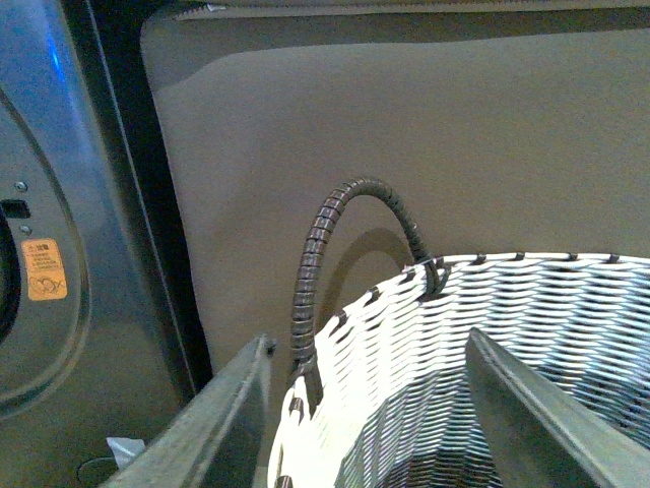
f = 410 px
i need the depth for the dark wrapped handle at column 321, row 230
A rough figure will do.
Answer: ~20 cm
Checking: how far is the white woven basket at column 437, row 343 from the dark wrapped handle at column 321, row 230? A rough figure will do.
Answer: ~20 cm
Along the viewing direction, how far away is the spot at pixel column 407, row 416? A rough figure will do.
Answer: ~39 cm
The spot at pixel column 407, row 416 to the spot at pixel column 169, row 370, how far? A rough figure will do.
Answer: ~24 cm
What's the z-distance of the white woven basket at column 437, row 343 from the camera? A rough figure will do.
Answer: ~35 cm
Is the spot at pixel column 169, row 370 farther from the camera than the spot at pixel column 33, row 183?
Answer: yes
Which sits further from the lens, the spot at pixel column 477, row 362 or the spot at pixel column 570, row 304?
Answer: the spot at pixel column 570, row 304
